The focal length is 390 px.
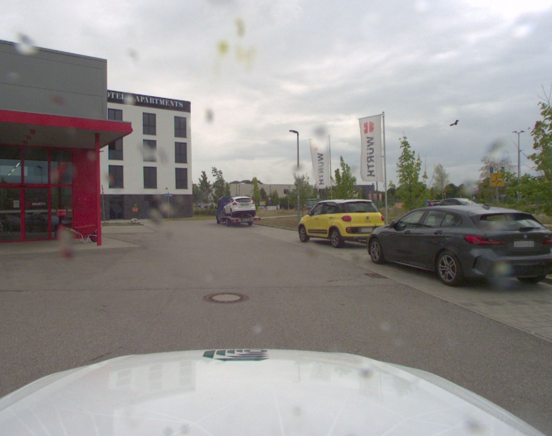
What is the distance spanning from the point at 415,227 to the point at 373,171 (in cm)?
1604

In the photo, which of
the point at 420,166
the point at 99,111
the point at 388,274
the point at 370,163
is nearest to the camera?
the point at 388,274

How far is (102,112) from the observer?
13518 mm

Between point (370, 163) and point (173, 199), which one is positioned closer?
point (370, 163)

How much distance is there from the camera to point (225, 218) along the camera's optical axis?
31.0m

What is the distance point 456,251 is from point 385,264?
9.17ft

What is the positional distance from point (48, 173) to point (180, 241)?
256 inches

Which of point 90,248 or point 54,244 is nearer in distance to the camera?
point 90,248

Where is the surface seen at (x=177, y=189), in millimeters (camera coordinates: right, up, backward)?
(-12294, 3443, -47268)

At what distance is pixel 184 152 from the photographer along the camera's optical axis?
158ft

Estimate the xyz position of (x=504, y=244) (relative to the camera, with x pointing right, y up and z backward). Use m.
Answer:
(3.75, -0.42, -7.08)

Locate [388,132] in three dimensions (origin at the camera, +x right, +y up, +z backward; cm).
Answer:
(625, 483, -2308)

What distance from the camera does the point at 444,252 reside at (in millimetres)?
7688

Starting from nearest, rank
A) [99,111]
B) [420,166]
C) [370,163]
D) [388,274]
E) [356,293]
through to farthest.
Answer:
[356,293], [388,274], [99,111], [420,166], [370,163]

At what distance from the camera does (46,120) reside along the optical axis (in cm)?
1149

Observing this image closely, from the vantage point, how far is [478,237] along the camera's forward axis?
281 inches

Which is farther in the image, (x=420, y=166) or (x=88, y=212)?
(x=420, y=166)

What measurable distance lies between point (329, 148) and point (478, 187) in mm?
30478

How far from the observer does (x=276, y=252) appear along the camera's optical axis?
469 inches

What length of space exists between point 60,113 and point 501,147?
5307 centimetres

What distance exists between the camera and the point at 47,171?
15.5 m

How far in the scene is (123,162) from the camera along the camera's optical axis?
4282cm

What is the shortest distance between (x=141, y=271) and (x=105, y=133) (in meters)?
7.30
